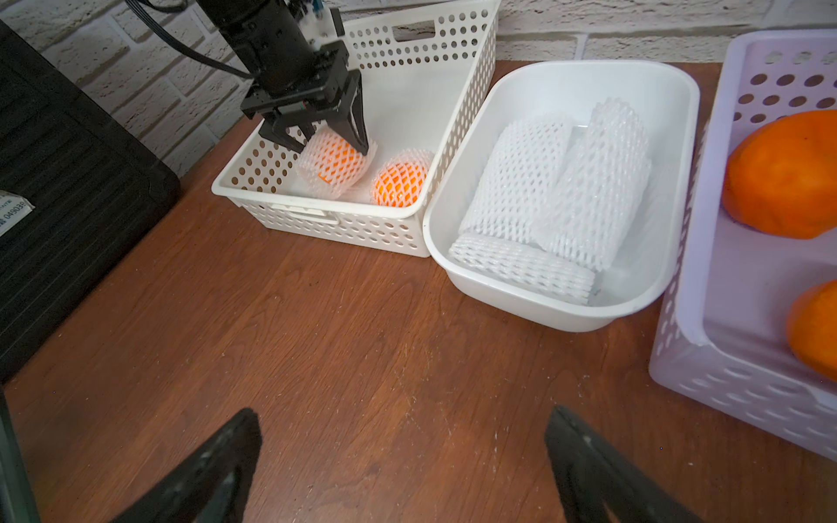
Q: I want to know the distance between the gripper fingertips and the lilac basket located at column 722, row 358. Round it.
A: 6 in.
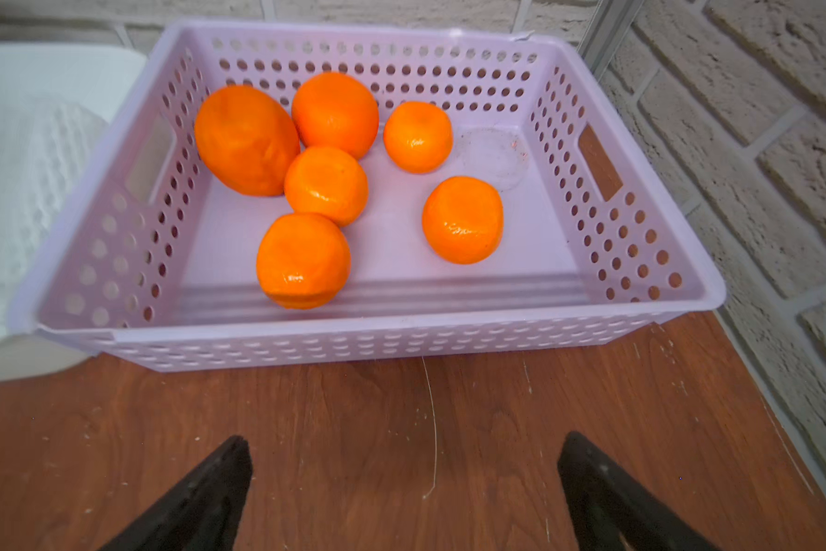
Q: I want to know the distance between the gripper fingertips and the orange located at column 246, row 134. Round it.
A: 9 in.
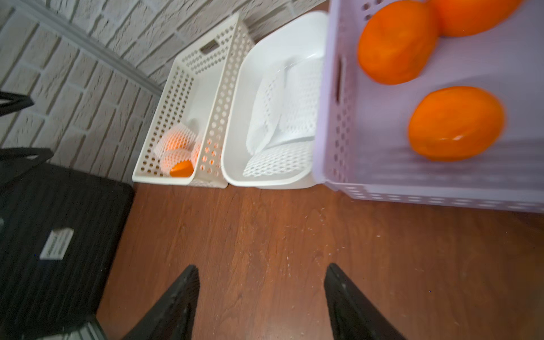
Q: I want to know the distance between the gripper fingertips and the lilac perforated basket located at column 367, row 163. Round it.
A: 7 in.
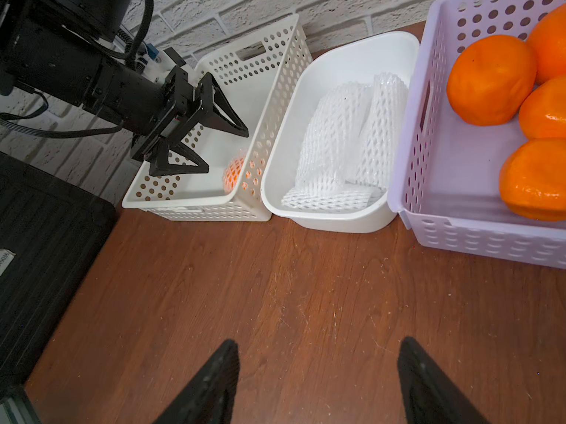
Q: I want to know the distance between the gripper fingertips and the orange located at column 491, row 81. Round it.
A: 10 in.
